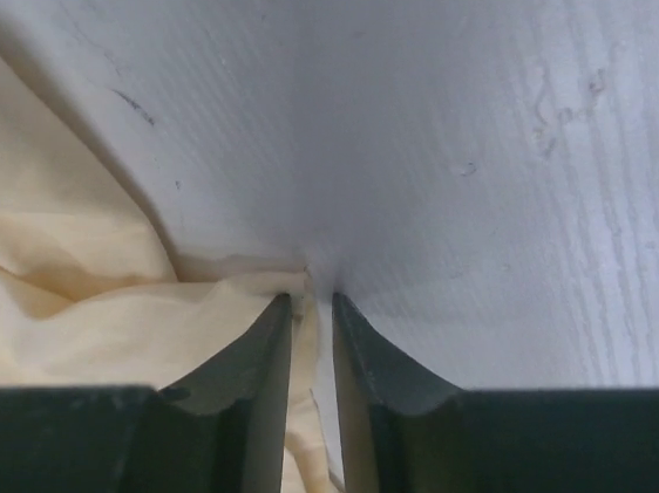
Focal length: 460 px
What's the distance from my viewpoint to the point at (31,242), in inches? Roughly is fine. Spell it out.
Six inches.
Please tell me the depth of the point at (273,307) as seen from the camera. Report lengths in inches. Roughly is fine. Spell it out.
Five inches.
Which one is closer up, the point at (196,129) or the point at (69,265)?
The point at (196,129).
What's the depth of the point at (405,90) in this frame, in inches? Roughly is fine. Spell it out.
Four inches.
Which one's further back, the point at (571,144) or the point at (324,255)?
The point at (324,255).
